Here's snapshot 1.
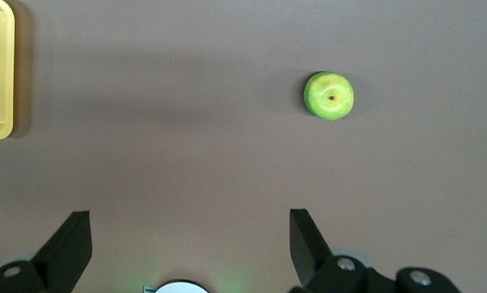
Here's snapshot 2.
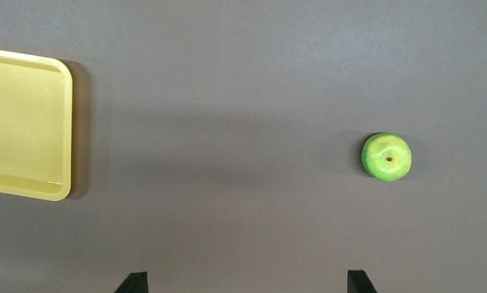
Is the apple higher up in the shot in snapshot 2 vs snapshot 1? no
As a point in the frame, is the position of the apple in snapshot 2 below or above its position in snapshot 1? below
